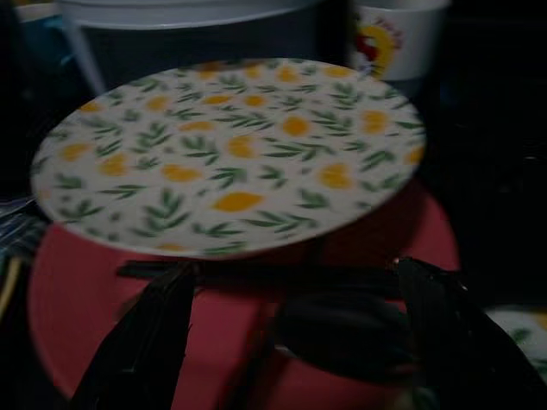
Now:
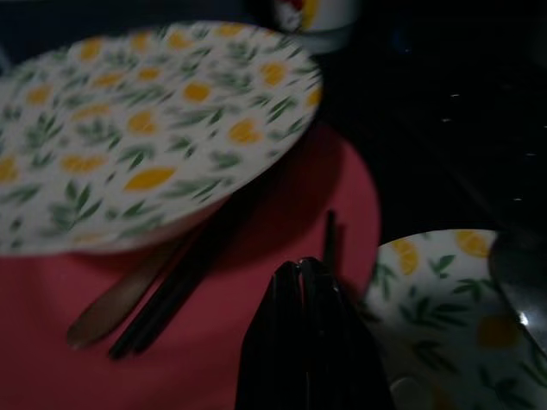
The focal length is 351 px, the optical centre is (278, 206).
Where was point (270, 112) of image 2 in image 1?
[365, 161]
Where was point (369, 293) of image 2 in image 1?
hidden
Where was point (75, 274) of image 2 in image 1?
hidden
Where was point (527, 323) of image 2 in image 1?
out of view
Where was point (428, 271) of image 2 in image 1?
hidden
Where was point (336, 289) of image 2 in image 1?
on the gripper
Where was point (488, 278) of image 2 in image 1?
out of view
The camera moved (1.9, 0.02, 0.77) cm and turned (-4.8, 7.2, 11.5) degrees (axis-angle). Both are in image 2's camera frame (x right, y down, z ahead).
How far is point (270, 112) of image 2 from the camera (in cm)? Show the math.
Match in image 1: (365, 161)
Lens distortion: small
With the camera's turn undone = (365, 161) rotated by (4.8, -7.2, -11.5) degrees = (307, 120)
Parallax in x = 307 - 270 = 37 px
Pixels from centre = 307 - 278 = 29 px
Depth = (focal length * move right - pixels from centre * move ahead) / parallax = (351 * 1.9 - 29 * 0.77) / 37 = (666.9 - 22.33) / 37 = 644.57 / 37 = 17.4 cm
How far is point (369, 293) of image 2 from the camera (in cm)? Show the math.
Match in image 1: hidden, so can't triangulate
Depth ≈ 16.0 cm
